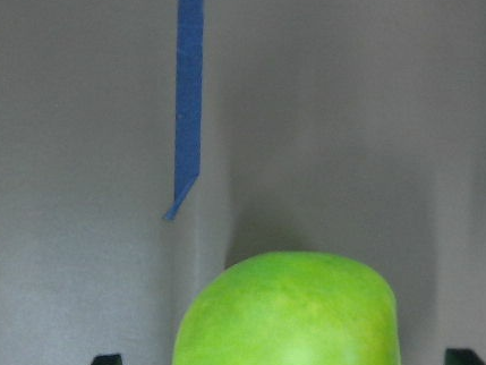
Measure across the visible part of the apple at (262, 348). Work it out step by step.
True span ~ 7.2 cm
Endpoints: (175, 348), (398, 348)
Span in pixels = 398 - 175 = 223 px
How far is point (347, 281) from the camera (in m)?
0.168
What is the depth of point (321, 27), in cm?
19.7
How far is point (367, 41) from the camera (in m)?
0.197
